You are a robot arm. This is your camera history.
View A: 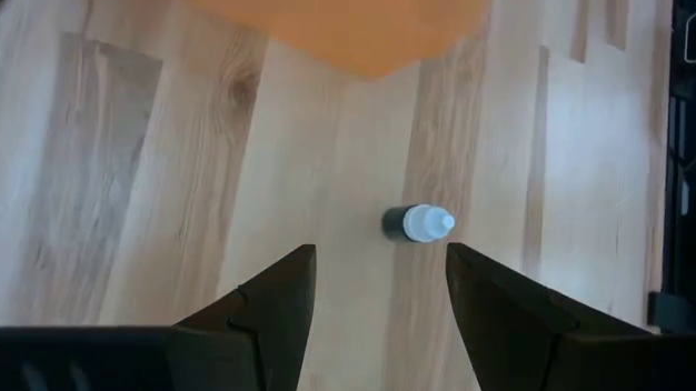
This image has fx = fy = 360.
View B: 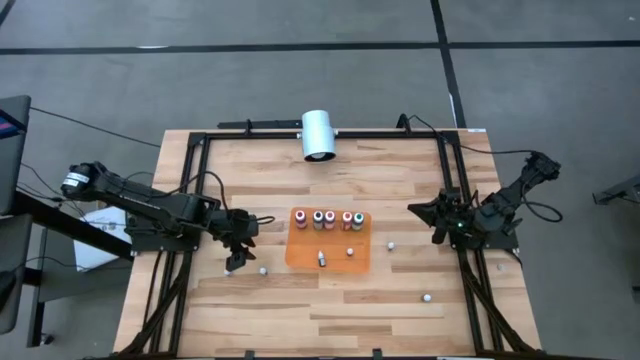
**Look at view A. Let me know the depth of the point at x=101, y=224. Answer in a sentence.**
The distance between the lens and the point at x=101, y=224 is 153 mm.

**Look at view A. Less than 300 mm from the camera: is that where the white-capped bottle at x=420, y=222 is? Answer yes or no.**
Yes.

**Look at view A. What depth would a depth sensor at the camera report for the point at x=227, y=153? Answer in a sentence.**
The depth at the point at x=227, y=153 is 173 mm.

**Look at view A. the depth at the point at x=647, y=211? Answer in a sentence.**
The distance from the camera to the point at x=647, y=211 is 275 mm.

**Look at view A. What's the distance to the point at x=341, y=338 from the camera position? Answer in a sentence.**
Relative to the camera, the point at x=341, y=338 sits at a depth of 184 mm.

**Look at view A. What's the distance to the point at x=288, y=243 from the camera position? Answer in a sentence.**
The camera is separated from the point at x=288, y=243 by 179 mm.

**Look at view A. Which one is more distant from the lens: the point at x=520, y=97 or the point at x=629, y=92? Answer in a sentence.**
Depth comparison of the point at x=520, y=97 and the point at x=629, y=92: the farther is the point at x=629, y=92.

